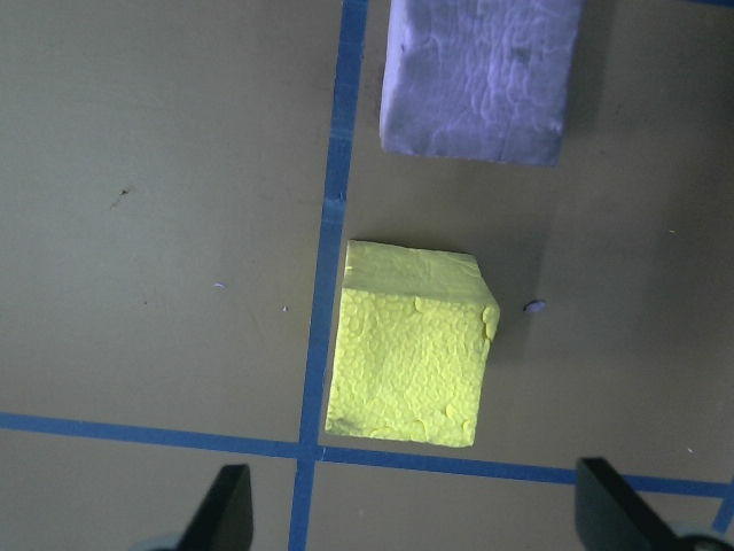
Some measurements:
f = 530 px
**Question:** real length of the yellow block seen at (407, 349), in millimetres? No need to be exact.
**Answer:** 83

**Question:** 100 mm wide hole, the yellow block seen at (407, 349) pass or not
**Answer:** yes

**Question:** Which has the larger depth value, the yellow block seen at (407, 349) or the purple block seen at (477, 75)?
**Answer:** yellow block

